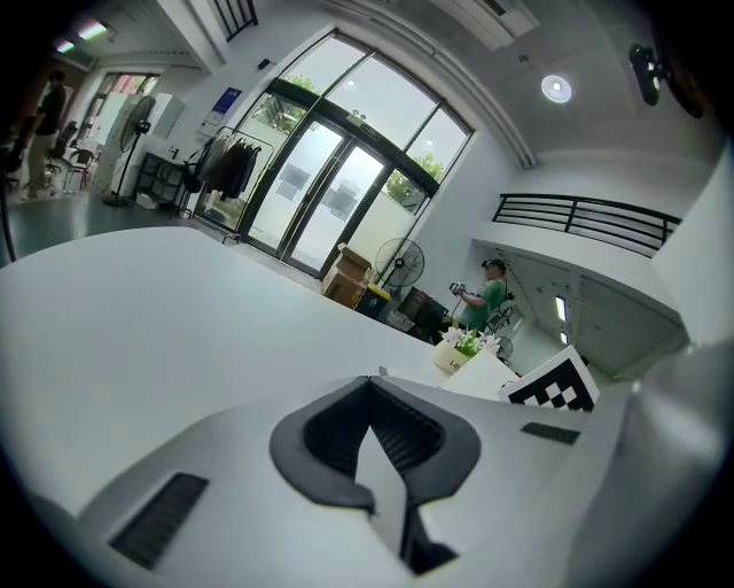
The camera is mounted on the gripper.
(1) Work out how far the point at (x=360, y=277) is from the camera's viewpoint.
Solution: It's roughly 2.64 m from the lens.
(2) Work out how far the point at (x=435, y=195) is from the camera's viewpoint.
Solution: It's roughly 2.81 m from the lens.
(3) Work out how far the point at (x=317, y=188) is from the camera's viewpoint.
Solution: It's roughly 2.44 m from the lens.
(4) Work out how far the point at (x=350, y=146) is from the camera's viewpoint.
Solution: It's roughly 2.29 m from the lens.
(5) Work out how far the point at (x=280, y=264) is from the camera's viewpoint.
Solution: It's roughly 2.58 m from the lens.
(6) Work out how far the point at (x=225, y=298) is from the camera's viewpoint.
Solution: It's roughly 0.24 m from the lens.
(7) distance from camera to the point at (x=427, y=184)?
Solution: 2.75 m, roughly.
